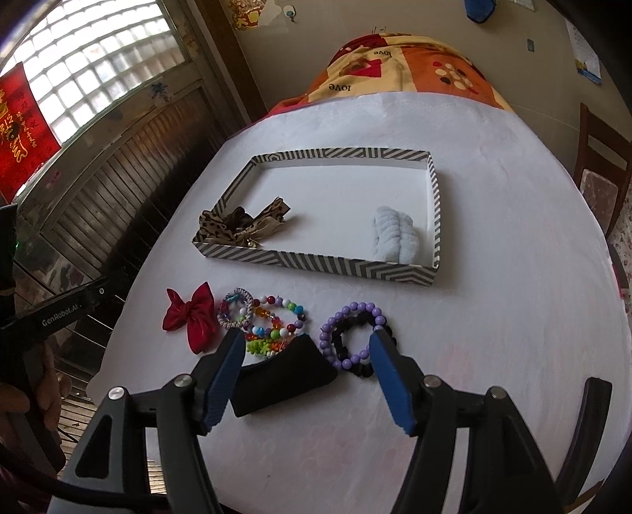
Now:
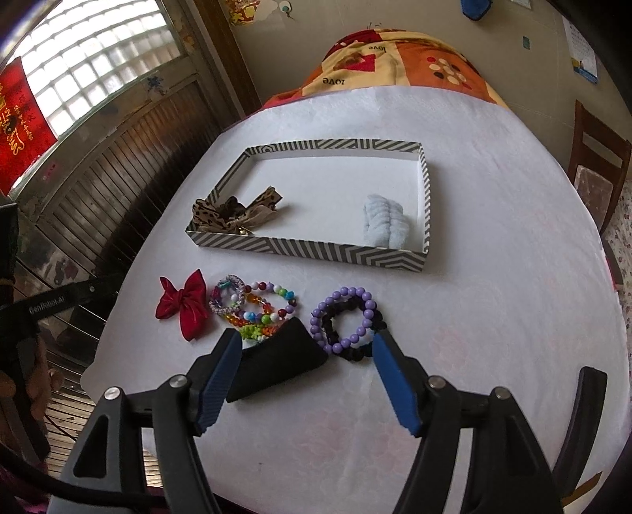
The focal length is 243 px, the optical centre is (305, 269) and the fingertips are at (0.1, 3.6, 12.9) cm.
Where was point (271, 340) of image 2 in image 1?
[280, 356]
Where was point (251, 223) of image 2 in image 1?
[259, 235]
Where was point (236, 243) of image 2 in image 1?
[244, 256]
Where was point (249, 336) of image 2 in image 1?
[258, 351]
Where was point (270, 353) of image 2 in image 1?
[279, 369]
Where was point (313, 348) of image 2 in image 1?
[323, 364]
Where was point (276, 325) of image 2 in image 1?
[285, 340]
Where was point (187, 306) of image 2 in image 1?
[195, 319]
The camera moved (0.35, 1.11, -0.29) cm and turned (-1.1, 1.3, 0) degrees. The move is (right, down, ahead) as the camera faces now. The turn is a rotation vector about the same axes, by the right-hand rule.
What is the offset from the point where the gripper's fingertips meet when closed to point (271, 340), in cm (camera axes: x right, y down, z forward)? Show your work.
Same point in image 1: (280, 356)
Lens distortion: too large to triangulate
Depth ≈ 21.0 cm
Right of the camera ≈ -3.0 cm
Down from the camera ≈ 6.3 cm
Offset = (right, down, depth) − fingertips = (-3.0, 6.3, 21.0) − (0.1, 3.6, 12.9) = (-3.1, 2.7, 8.1) cm
Is that point where the fingertips would close? no
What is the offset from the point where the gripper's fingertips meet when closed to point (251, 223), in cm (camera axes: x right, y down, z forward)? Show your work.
Same point in image 1: (259, 235)
Lens distortion: small
Without the rotation = (259, 235) rotated by (1.1, -1.3, 0) degrees = (253, 230)
Shift in y = 230 − 223 = 7 px, too small to triangulate
Depth ≈ 33.6 cm
Right of the camera ≈ -7.7 cm
Down from the camera ≈ -6.6 cm
Offset = (right, down, depth) − fingertips = (-7.7, -6.6, 33.6) − (0.1, 3.6, 12.9) = (-7.8, -10.2, 20.7) cm
Is that point where the fingertips would close? no
